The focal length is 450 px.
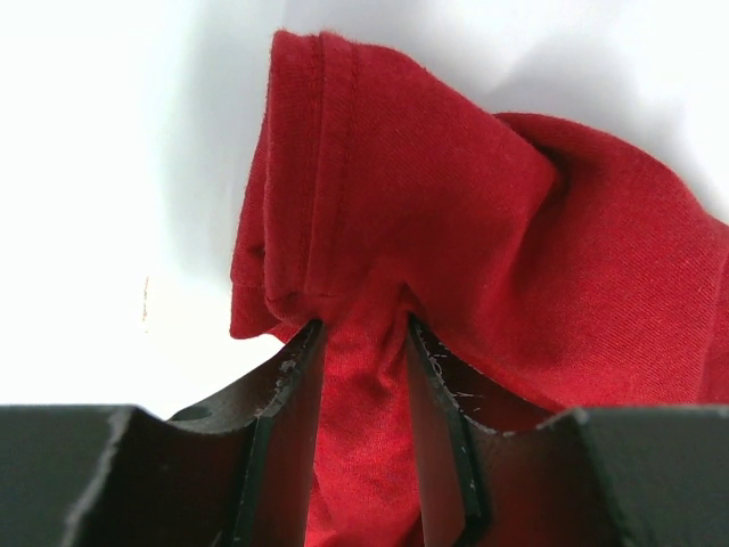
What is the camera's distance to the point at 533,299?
0.340 ft

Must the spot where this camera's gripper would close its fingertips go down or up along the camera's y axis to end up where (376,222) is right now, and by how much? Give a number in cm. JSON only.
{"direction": "up", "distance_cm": 3.0}

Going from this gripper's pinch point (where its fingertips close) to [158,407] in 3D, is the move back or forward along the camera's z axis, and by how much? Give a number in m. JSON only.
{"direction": "forward", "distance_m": 0.025}

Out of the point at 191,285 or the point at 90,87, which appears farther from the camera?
the point at 191,285

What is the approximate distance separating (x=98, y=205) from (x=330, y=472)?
11.9 cm

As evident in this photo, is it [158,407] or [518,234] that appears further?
[158,407]

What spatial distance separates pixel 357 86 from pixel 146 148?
0.07m

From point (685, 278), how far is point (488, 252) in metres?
0.04

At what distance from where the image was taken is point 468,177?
3.56 inches

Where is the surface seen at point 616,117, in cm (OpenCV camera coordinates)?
(6.4, -4.1, 11.1)

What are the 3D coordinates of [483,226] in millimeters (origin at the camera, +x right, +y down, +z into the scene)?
(25, -11, 96)

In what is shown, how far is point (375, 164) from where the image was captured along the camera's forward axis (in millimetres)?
90

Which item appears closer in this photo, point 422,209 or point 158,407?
point 422,209

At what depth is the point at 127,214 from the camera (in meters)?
0.13

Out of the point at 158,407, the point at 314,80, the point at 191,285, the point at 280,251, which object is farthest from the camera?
the point at 158,407

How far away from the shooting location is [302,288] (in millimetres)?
111

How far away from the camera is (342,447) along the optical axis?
0.499 feet

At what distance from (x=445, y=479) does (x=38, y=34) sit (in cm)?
13.7

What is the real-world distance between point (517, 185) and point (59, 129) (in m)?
0.12

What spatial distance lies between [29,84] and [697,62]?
16.6 cm

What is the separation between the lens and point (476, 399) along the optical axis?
0.262ft

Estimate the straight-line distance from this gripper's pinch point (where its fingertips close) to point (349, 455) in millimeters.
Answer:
45

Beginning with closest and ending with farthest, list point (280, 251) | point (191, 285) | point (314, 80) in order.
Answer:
point (314, 80) < point (280, 251) < point (191, 285)

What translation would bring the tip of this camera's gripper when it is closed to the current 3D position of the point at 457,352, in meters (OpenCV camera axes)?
(0.026, 0.003, -0.030)

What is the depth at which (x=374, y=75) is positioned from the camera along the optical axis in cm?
8.3

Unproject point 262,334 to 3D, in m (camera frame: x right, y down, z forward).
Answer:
(-0.037, 0.021, 0.153)

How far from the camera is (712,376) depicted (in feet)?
0.41
